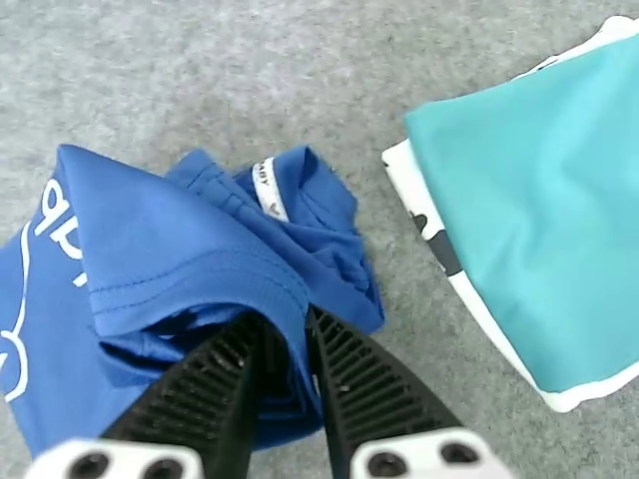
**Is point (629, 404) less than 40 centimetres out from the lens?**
yep

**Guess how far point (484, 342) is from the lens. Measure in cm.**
22.8

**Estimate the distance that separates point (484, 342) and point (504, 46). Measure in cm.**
15.9

